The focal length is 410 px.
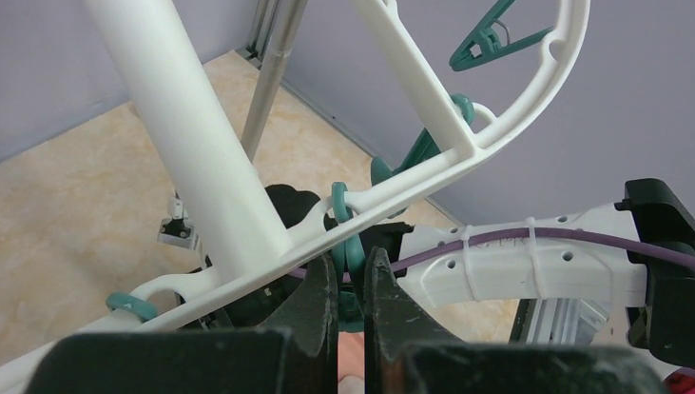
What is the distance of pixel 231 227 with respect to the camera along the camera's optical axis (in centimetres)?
13.7

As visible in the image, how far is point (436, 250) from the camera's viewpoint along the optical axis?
0.332 meters

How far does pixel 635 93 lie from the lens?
56.3 cm

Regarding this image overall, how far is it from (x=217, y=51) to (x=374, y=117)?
1.039 feet

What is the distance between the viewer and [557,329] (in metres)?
0.713

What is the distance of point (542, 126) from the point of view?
0.655m

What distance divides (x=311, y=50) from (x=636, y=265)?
0.680m

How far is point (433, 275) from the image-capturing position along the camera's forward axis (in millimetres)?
329

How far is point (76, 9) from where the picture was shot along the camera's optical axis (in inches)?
18.76

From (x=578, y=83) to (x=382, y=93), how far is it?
32.9 centimetres

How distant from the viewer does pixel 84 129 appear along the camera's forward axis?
570 mm

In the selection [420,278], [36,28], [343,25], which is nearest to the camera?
[420,278]

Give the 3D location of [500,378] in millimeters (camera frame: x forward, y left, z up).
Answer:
(31, -12, -14)

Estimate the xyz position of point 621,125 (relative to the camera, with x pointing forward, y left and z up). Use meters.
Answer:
(0.594, -0.403, 0.106)

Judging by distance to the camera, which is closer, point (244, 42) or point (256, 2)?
point (256, 2)

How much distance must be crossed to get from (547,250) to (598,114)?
414 millimetres

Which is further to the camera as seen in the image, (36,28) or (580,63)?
(580,63)

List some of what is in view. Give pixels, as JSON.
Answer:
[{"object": "teal clip", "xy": [354, 247]}]
